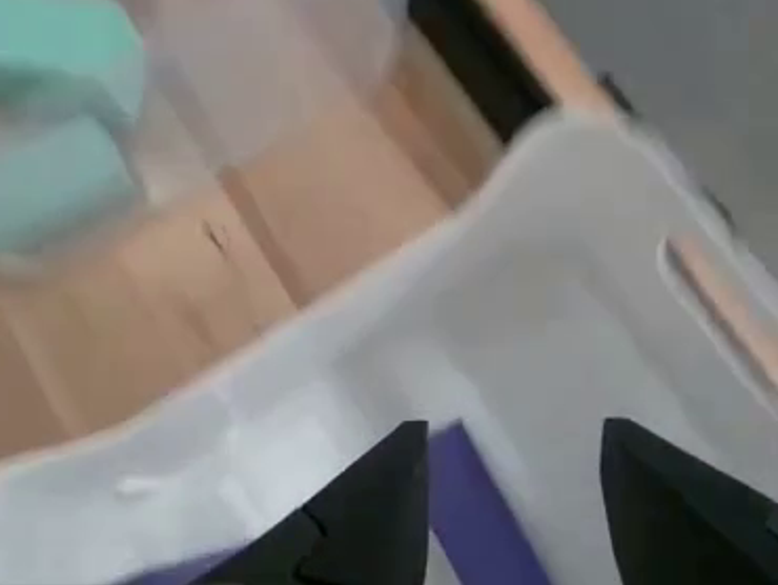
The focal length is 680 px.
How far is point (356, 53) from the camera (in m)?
0.235
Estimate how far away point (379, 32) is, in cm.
23.3
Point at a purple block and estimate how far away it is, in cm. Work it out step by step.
Position in the image: (497, 552)
Endpoints: (452, 568), (522, 529)
Apparent size = √((522 - 452)² + (568 - 529)²) = 80 px
True size ≈ 2.5 cm
Depth = focal length · true size / apparent size = 680 · 2.5 / 80 = 21.2 cm
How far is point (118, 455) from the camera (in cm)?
18.2
